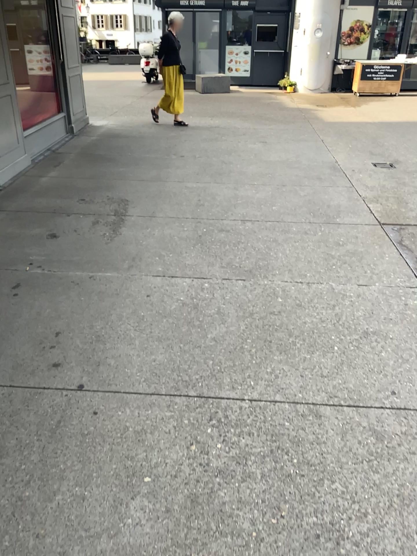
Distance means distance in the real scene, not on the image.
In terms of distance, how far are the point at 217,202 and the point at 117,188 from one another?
3.51 feet

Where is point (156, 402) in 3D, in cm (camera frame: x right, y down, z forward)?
(-22, 56, 202)

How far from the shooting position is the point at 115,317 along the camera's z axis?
103 inches

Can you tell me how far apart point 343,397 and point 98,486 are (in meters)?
1.09

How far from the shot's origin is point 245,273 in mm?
3121

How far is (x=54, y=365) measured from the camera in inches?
87.8

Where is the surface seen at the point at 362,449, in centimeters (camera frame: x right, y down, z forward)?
(60, 69, 180)

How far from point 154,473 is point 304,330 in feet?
3.87

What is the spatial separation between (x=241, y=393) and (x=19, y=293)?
156 cm

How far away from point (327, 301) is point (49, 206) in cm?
271

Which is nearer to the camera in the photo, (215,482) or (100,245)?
(215,482)

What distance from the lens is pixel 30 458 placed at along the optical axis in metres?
1.74

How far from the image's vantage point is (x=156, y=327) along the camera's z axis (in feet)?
8.30

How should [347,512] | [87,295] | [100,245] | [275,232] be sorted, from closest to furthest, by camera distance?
[347,512] < [87,295] < [100,245] < [275,232]

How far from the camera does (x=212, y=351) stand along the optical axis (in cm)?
235

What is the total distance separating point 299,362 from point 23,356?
4.44 ft

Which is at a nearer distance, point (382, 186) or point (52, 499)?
point (52, 499)

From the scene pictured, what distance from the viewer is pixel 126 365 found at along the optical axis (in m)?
2.24

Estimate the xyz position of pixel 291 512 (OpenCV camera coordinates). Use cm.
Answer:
(28, 81, 156)

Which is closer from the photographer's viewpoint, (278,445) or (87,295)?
(278,445)

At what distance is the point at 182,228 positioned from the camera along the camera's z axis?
3816 millimetres

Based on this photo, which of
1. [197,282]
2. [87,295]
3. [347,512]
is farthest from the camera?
[197,282]

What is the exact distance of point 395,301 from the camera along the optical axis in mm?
2807
